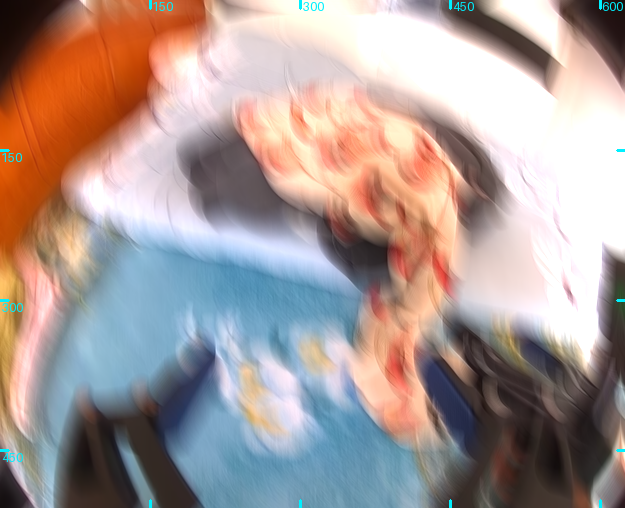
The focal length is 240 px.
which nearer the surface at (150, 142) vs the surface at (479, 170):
surface at (479, 170)
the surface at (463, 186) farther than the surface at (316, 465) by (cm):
7.4
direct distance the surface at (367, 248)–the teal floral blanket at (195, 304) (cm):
22.2
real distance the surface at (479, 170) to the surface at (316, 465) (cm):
43.2
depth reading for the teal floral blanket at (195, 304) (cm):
27.9
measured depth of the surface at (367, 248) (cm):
25.5
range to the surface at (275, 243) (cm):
28.6
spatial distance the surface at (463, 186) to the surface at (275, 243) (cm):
25.9
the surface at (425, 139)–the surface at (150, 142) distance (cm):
57.0
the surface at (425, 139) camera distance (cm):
27.1
